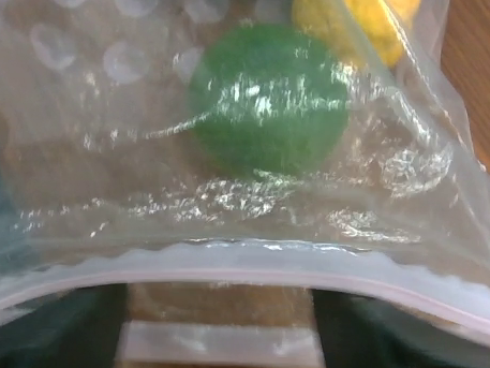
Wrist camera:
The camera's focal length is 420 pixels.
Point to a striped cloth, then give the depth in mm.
I can't see the striped cloth here.

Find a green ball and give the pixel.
(267,97)

